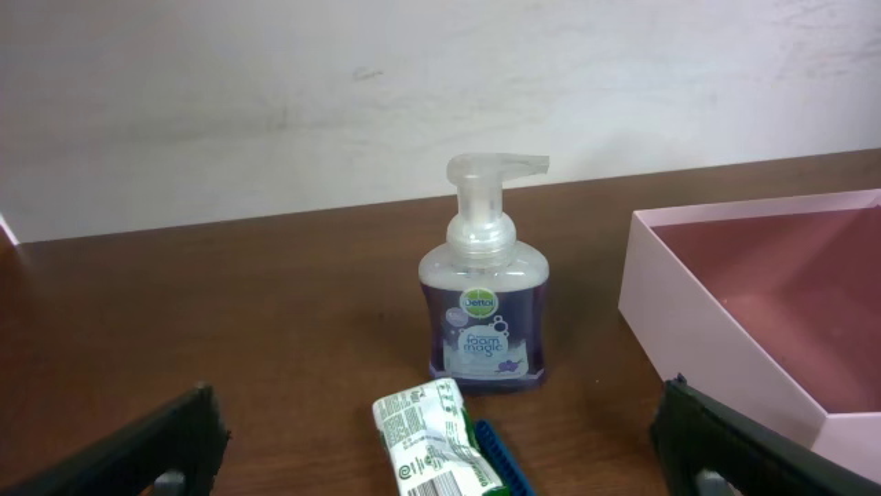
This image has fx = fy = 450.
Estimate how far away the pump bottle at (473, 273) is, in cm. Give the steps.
True size ≈ 8.0 cm
Edge pixels: (419, 273), (548, 273)
Size in pixels = 548 - 419 = 129 px
Distance from the camera = focal length · true size / size in pixels = 450 · 8.0 / 129 = 27.9 cm
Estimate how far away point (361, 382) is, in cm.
33.5
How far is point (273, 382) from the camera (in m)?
0.344
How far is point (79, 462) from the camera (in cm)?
6.3
